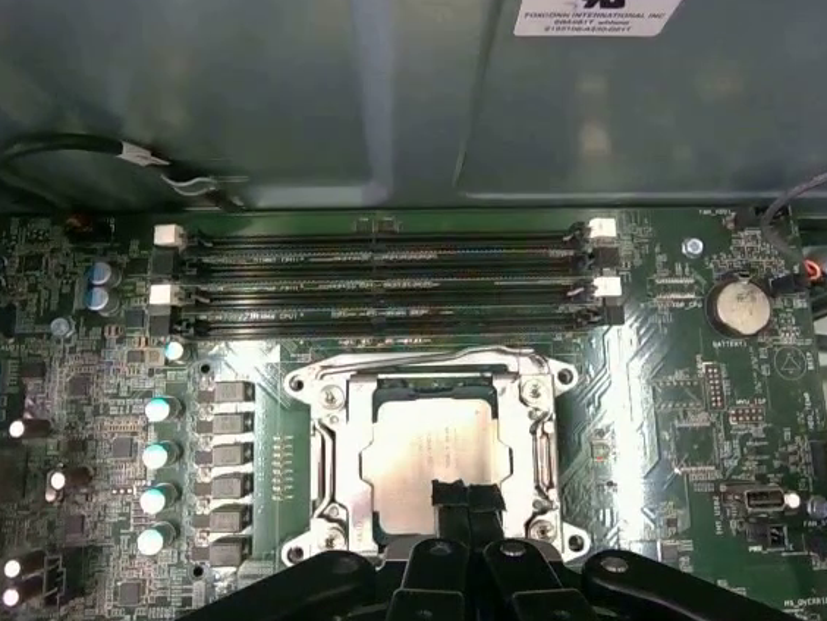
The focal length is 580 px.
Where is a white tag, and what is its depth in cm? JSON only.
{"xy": [557, 8], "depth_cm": 11.1}
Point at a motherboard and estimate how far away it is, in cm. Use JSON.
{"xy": [144, 482], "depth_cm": 19.6}
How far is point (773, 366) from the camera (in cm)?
21.4
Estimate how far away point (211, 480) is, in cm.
19.2
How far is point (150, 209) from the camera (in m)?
0.213
